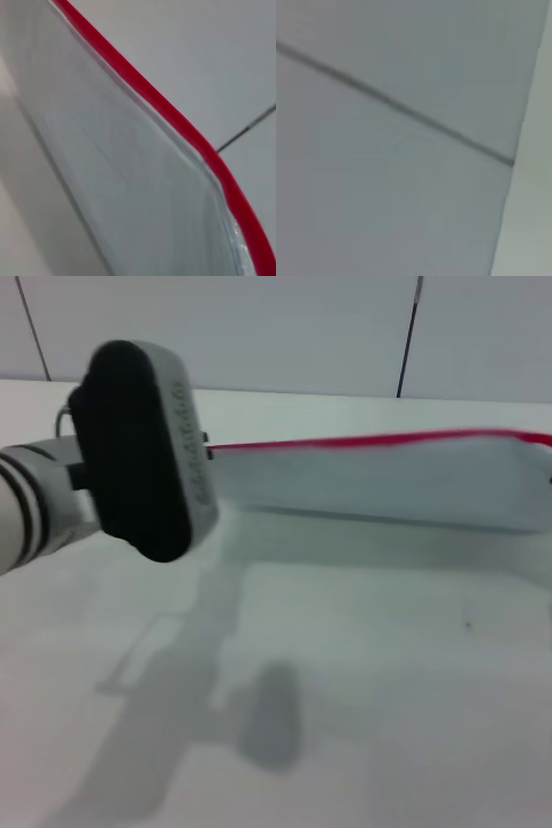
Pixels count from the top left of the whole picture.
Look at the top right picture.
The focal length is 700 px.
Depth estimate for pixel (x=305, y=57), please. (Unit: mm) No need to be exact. Its depth is about 422 millimetres.
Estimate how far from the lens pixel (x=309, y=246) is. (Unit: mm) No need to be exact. Pixel (x=309, y=246) sits about 407 millimetres away.
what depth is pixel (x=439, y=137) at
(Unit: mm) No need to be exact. I'd say 473 millimetres.
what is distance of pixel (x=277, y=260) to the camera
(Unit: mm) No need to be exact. The depth is 394 millimetres.
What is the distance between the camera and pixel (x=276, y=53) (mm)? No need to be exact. It's about 410 millimetres away.
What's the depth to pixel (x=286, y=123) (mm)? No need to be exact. Roughly 408 millimetres.
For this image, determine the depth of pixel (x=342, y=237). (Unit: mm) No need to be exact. Somewhere near 420 millimetres.
